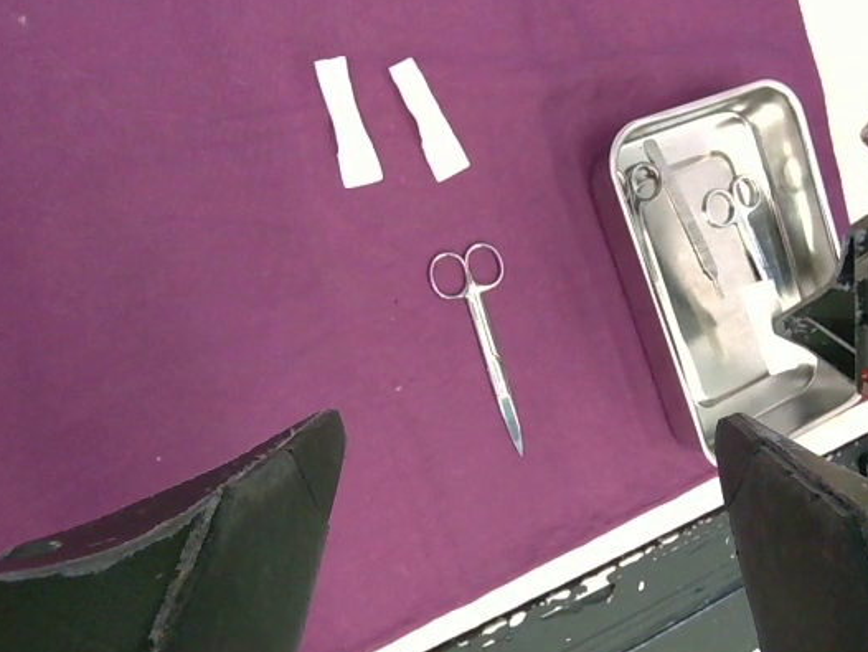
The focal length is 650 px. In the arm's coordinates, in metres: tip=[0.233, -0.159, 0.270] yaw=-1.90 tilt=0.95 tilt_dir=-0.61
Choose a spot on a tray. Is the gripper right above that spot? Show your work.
Tray: pixel (718, 359)
Spot straight below the gripper: (387, 389)
Error right in the picture ≈ 0.243 m
Error up in the picture ≈ 0.018 m
Picture right, in the arm's axes = (cos(yaw), sin(yaw)) = (cos(-1.90), sin(-1.90)) = (-0.323, -0.946)
Picture up, in the arm's axes = (-sin(yaw), cos(yaw)) = (0.946, -0.323)
Move = error right × picture right + error up × picture up = 0.243 × (-0.323, -0.946) + 0.018 × (0.946, -0.323) = (-0.061, -0.236) m
New position = tip + move = (0.233, -0.159) + (-0.061, -0.236) = (0.172, -0.395) m
Distance to move = √((-0.061)² + (-0.236)²) = 0.244 m
Lined up (within 0.02 m)? 0.244 ≥ 0.02, so no
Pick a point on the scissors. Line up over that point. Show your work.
Scissors: pixel (472, 289)
Spot straight below the gripper: (387, 389)
Error right in the picture ≈ 0.054 m
Error up in the picture ≈ 0.063 m
Picture right, in the arm's axes = (cos(yaw), sin(yaw)) = (cos(-1.90), sin(-1.90)) = (-0.323, -0.946)
Picture up, in the arm's axes = (-sin(yaw), cos(yaw)) = (0.946, -0.323)
Move = error right × picture right + error up × picture up = 0.054 × (-0.323, -0.946) + 0.063 × (0.946, -0.323) = (0.042, -0.071) m
New position = tip + move = (0.233, -0.159) + (0.042, -0.071) = (0.275, -0.230) m
Distance to move = √(0.042² + (-0.071)²) = 0.082 m
Lined up already (within 0.02 m)? 0.082 ≥ 0.02, so no
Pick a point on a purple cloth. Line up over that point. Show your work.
Purple cloth: pixel (197, 289)
Spot straight below the gripper: (387, 389)
Error right in the picture ≈ -0.104 m
Error up in the picture ≈ 0.057 m
Picture right, in the arm's axes = (cos(yaw), sin(yaw)) = (cos(-1.90), sin(-1.90)) = (-0.323, -0.946)
Picture up, in the arm's axes = (-sin(yaw), cos(yaw)) = (0.946, -0.323)
Move = error right × picture right + error up × picture up = -0.104 × (-0.323, -0.946) + 0.057 × (0.946, -0.323) = (0.088, 0.080) m
New position = tip + move = (0.233, -0.159) + (0.088, 0.080) = (0.321, -0.079) m
Distance to move = √(0.088² + 0.080²) = 0.119 m
Lined up already (within 0.02 m)? 0.119 ≥ 0.02, so no
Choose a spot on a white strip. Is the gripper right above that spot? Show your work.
White strip: pixel (443, 149)
Spot straight below the gripper: (387, 389)
Error right in the picture ≈ 0.033 m
Error up in the picture ≈ 0.148 m
Picture right, in the arm's axes = (cos(yaw), sin(yaw)) = (cos(-1.90), sin(-1.90)) = (-0.323, -0.946)
Picture up, in the arm's axes = (-sin(yaw), cos(yaw)) = (0.946, -0.323)
Move = error right × picture right + error up × picture up = 0.033 × (-0.323, -0.946) + 0.148 × (0.946, -0.323) = (0.129, -0.079) m
New position = tip + move = (0.233, -0.159) + (0.129, -0.079) = (0.362, -0.238) m
Distance to move = √(0.129² + (-0.079)²) = 0.151 m
Lined up (within 0.02 m)? 0.151 ≥ 0.02, so no
